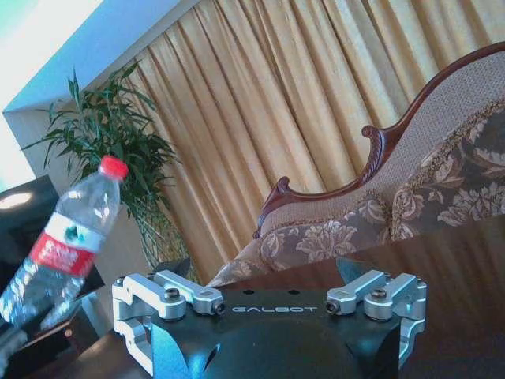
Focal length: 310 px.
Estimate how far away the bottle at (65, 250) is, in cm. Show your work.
Actual size ≈ 21.5 cm
Edge pixels: (19, 327), (120, 160)
Size in the image = √((120 - 19)² + (327 - 160)²) = 195 px
Distance from the camera = focal length × actual size / size in the image = 310 × 21.5 / 195 = 34.2 cm
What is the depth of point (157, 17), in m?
2.234
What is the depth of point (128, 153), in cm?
205.4
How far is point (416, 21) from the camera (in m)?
1.847
